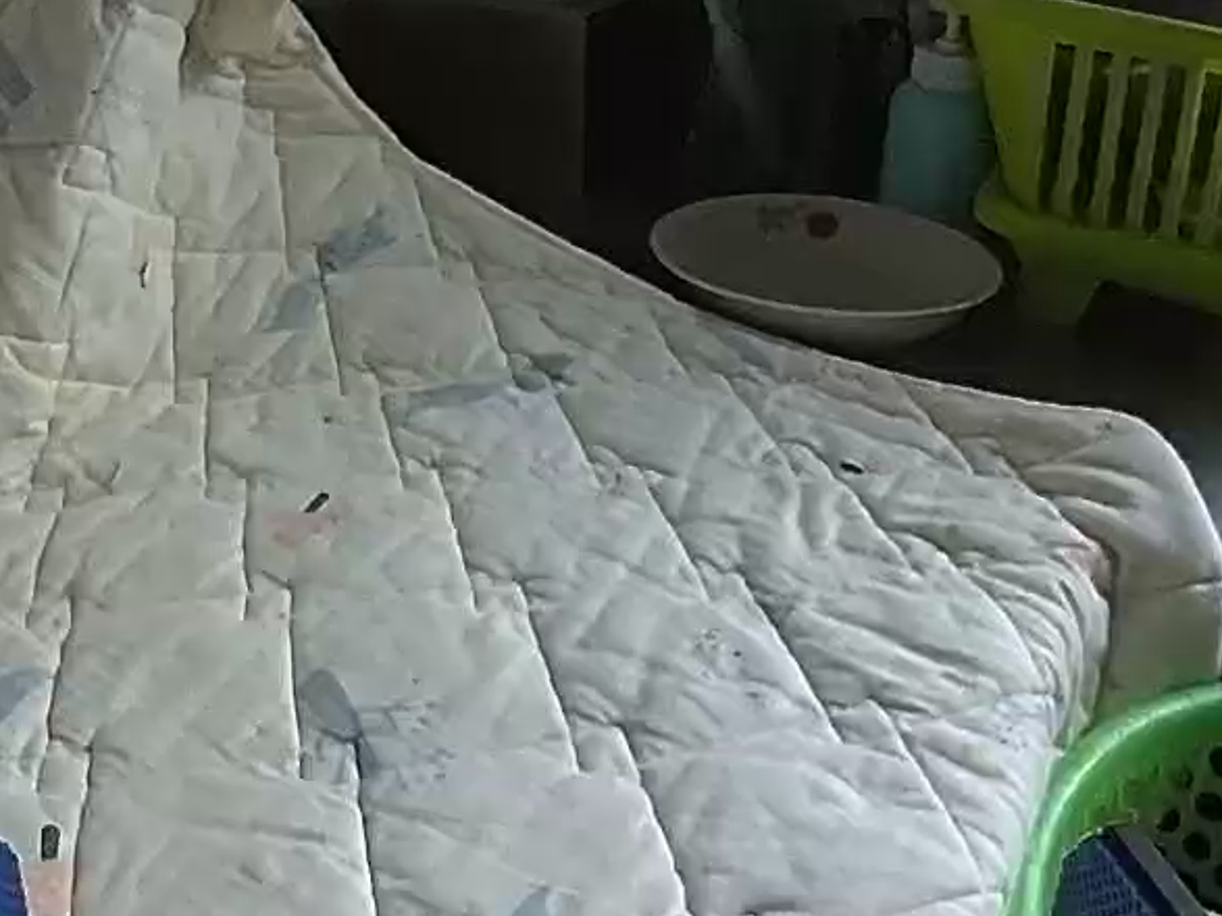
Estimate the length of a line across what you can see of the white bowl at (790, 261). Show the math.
True size ≈ 17.6 cm
Edges: (656, 223), (976, 307)
Size in pixels = √((976 - 656)² + (307 - 223)²) = 331 px
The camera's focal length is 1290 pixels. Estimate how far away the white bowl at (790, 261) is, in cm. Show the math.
Distance = focal length × true size / size in pixels = 1290 × 17.6 / 331 = 68.6 cm
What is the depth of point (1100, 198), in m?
0.604
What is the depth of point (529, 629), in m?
0.408
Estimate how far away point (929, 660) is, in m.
0.387
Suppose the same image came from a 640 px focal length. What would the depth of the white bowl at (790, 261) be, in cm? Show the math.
Distance = focal length × true size / size in pixels = 640 × 17.6 / 331 = 34.0 cm
